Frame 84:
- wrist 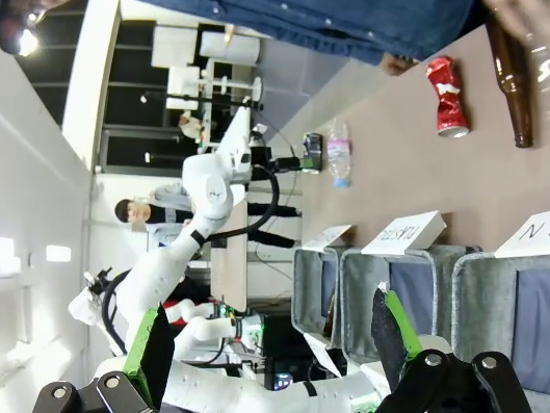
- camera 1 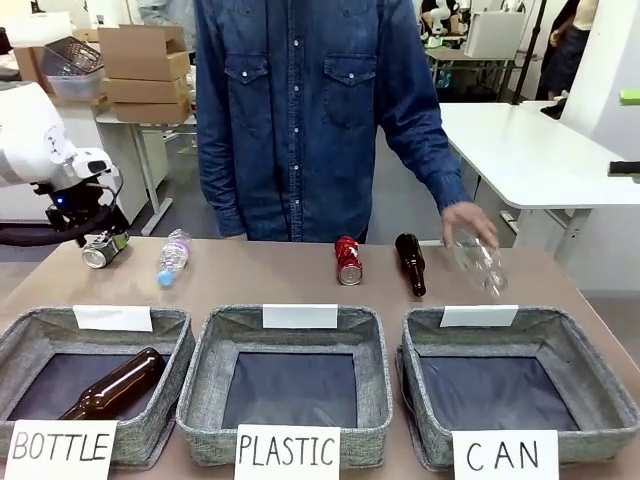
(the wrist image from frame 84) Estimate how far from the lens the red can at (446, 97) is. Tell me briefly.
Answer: Roughly 0.5m.
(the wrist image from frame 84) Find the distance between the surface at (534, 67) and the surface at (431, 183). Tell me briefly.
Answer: Looks like 0.3m.
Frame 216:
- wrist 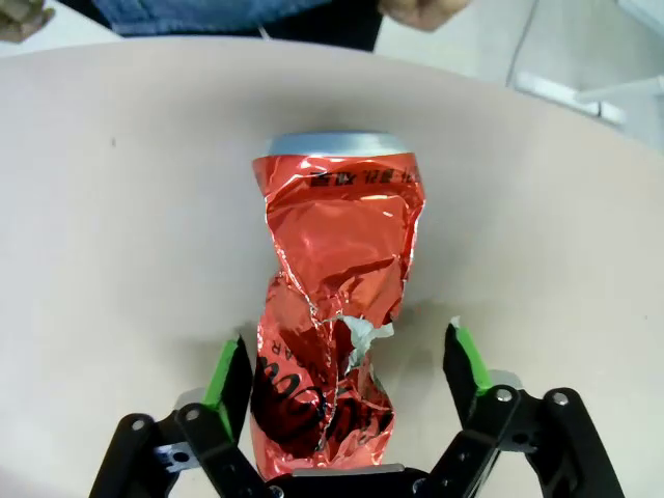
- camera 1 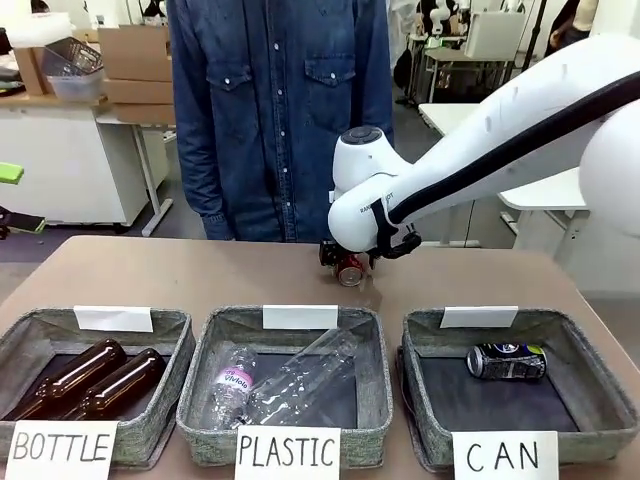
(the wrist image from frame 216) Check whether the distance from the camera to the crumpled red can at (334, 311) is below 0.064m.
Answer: No
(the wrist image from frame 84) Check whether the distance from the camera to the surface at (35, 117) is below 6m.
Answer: Yes
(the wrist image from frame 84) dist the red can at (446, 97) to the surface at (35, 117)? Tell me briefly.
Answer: Approximately 3.6m.
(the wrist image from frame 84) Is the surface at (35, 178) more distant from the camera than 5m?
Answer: No
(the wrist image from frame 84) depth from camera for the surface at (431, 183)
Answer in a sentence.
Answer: It's about 0.6m away.
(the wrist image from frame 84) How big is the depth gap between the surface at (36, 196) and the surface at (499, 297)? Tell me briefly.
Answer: About 2.6m.
